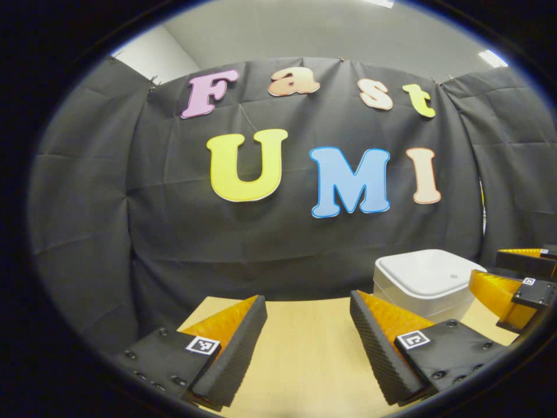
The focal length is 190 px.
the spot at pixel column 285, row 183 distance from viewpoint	66 centimeters
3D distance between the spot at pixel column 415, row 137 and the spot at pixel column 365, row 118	25 centimeters
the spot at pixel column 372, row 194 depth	65 centimeters
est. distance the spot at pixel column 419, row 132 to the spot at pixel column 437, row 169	21 centimeters
